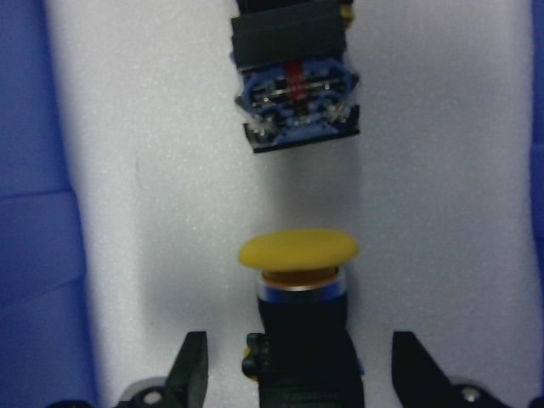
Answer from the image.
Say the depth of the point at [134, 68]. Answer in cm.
Around 14.5 cm.
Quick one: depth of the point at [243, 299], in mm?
About 152 mm from the camera.
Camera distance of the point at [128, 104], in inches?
The point at [128, 104] sits about 5.8 in away.
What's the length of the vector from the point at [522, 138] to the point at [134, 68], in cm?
That's roughly 14.3 cm.
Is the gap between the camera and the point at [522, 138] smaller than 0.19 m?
yep
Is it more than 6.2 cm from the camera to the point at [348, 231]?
yep
